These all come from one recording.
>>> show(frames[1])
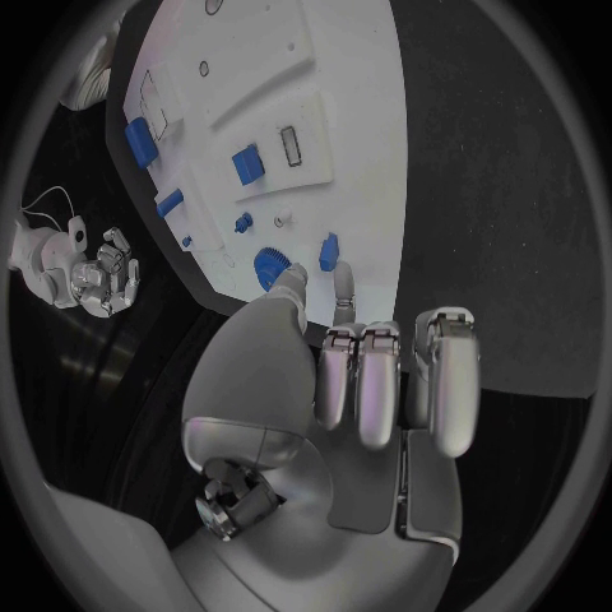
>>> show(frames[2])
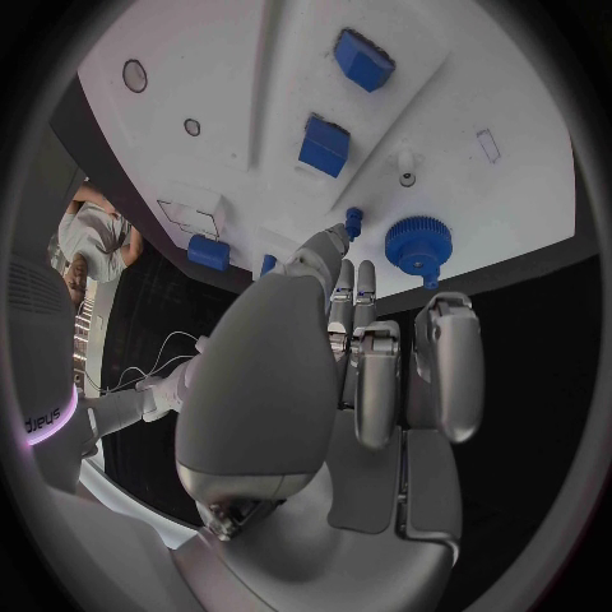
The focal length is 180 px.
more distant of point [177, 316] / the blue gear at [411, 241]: point [177, 316]
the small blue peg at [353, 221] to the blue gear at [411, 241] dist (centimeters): 4.9
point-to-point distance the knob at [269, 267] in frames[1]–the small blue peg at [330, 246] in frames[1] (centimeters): 8.4
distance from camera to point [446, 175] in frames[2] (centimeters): 7.3
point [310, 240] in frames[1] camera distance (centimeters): 16.1
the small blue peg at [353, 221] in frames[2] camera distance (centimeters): 12.5
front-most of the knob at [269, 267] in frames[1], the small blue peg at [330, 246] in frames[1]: small blue peg
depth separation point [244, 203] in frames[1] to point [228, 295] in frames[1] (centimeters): 18.2
